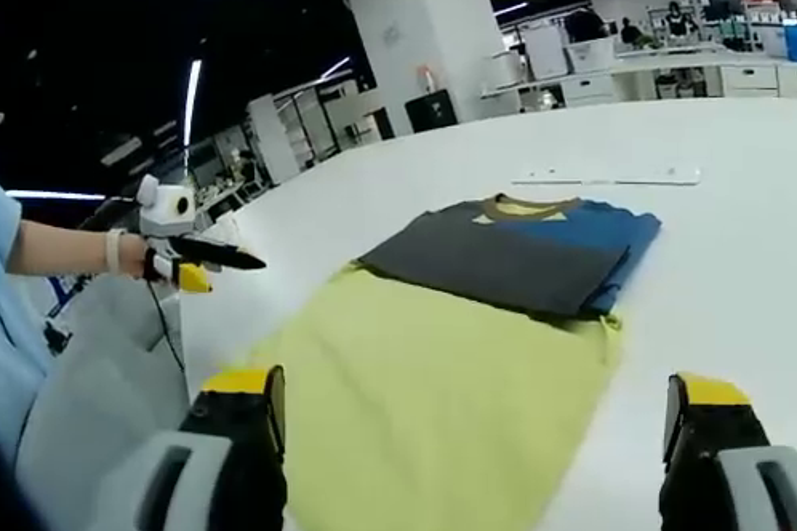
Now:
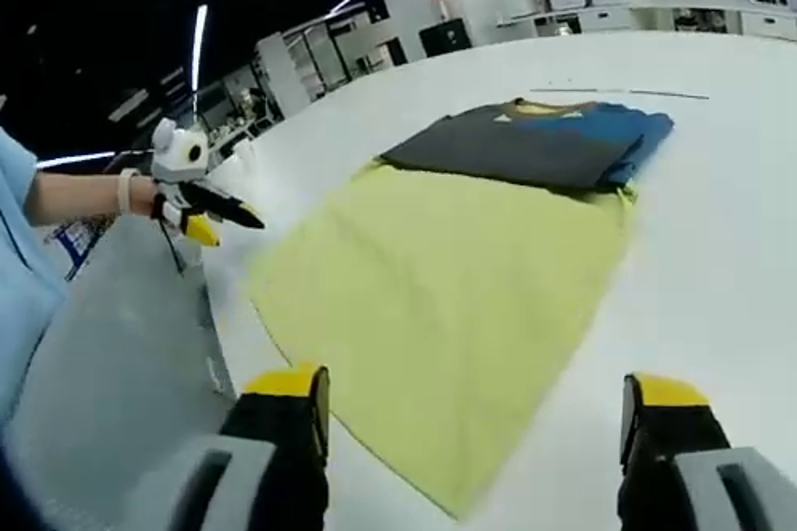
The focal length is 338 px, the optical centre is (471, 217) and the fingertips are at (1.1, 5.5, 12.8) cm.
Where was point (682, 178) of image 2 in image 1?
[670, 295]
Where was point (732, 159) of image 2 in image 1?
[723, 263]
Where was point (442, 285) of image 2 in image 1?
[418, 425]
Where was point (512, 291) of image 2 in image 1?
[489, 437]
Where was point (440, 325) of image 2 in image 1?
[415, 473]
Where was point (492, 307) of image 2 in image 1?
[467, 454]
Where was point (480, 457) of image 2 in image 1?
out of view
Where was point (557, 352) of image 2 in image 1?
[534, 506]
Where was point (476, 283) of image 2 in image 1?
[451, 426]
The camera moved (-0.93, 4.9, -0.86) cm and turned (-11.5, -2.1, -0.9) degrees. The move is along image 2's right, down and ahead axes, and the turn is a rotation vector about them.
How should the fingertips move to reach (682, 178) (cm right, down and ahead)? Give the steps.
In image 1: (670, 295)
Lens distortion: too large to triangulate
Estimated depth ≈ 23.7 cm
Right of the camera ≈ 17.2 cm
Down from the camera ≈ -3.2 cm
Offset = (right, down, depth) − fingertips = (17.2, -3.2, 23.7) − (1.1, 5.5, 12.8) = (16.1, -8.7, 10.9) cm
Is that point where the fingertips would close? no
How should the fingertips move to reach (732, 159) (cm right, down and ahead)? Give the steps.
In image 1: (723, 263)
Lens distortion: too large to triangulate
Estimated depth ≈ 23.4 cm
Right of the camera ≈ 23.3 cm
Down from the camera ≈ -5.3 cm
Offset = (right, down, depth) − fingertips = (23.3, -5.3, 23.4) − (1.1, 5.5, 12.8) = (22.2, -10.8, 10.6) cm
Is that point where the fingertips would close? no
